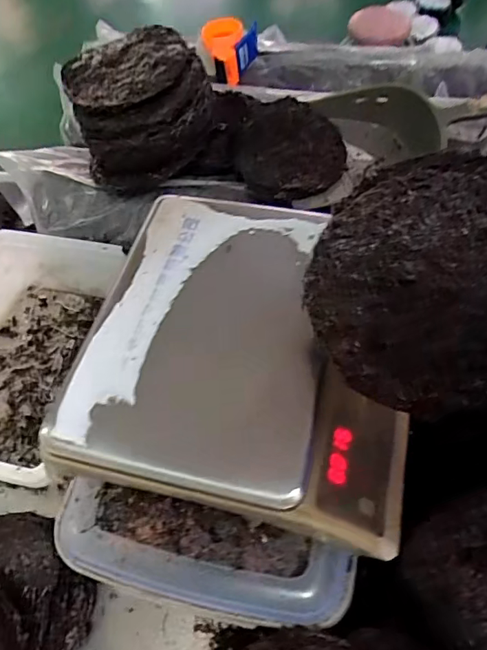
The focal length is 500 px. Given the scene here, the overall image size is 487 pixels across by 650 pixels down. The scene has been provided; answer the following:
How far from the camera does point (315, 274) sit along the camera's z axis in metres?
0.426

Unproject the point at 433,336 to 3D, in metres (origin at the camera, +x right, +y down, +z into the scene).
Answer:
(0.149, 0.009, 0.393)

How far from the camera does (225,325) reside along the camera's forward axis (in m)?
0.492

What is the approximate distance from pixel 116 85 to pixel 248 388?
52.0 cm

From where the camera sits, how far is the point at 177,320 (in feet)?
1.616

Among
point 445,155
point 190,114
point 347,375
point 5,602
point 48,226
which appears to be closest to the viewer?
point 347,375

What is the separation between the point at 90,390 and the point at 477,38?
8.778ft

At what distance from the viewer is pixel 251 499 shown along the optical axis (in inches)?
15.60

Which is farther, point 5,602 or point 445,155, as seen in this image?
point 5,602

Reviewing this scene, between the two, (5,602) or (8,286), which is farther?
(8,286)

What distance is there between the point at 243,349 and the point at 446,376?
18.2 cm

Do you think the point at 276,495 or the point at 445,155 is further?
the point at 445,155

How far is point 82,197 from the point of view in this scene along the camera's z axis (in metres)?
0.785

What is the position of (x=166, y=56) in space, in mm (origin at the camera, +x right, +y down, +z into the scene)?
(-113, -396, 738)

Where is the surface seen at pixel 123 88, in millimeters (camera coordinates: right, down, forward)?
(-173, -341, 722)

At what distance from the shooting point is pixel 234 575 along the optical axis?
468 millimetres

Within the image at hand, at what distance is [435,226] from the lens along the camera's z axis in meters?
0.423

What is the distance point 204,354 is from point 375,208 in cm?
20.2

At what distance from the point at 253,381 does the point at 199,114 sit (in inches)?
17.16

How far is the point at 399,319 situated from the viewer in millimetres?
403

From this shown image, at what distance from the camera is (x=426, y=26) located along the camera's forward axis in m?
2.317

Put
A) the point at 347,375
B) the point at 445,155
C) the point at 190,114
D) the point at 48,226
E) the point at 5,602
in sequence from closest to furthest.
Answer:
the point at 347,375 → the point at 445,155 → the point at 5,602 → the point at 190,114 → the point at 48,226

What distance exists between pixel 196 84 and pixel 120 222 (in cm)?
23.3
